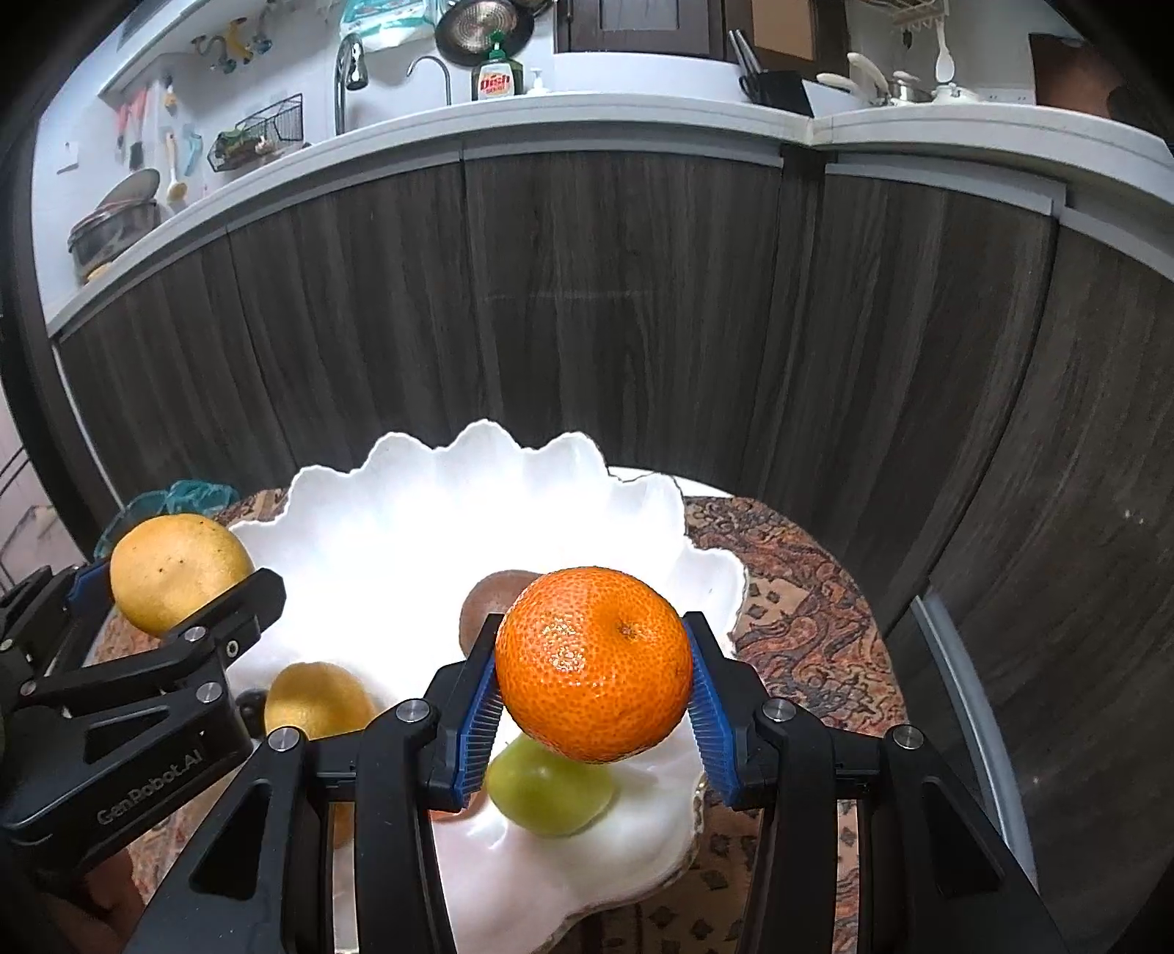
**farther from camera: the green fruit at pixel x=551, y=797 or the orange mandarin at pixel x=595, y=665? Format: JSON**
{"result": "green fruit"}

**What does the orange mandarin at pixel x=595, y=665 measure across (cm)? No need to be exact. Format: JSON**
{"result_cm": 4}

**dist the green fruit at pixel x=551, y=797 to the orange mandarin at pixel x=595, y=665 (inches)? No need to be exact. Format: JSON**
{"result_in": 3}

